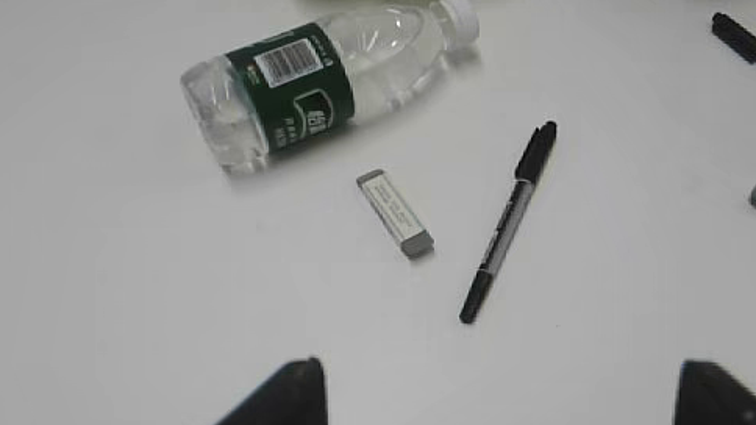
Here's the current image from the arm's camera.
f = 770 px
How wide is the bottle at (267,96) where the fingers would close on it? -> Approx. 5.5 centimeters.
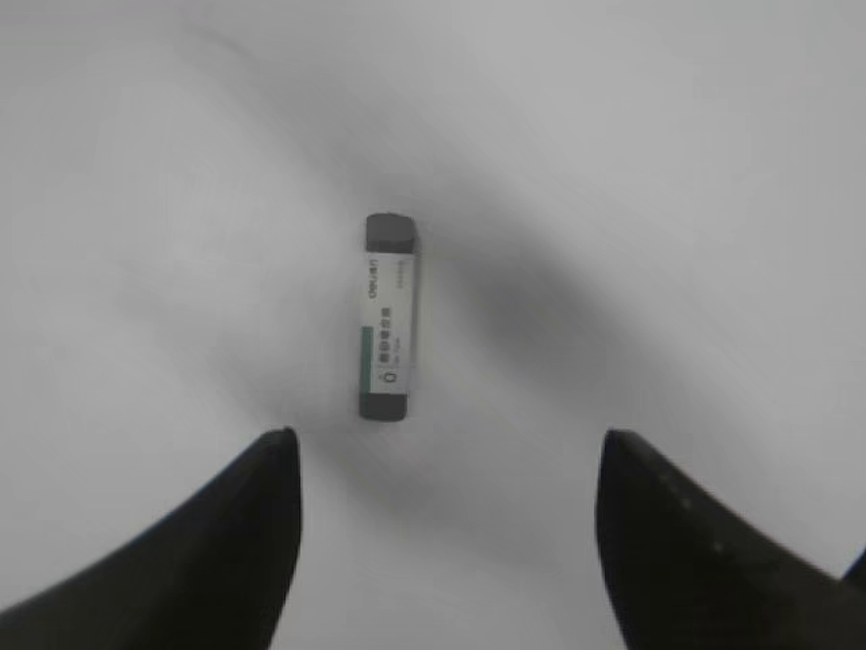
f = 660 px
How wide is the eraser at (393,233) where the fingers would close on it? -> Approx. 1.6 centimeters.
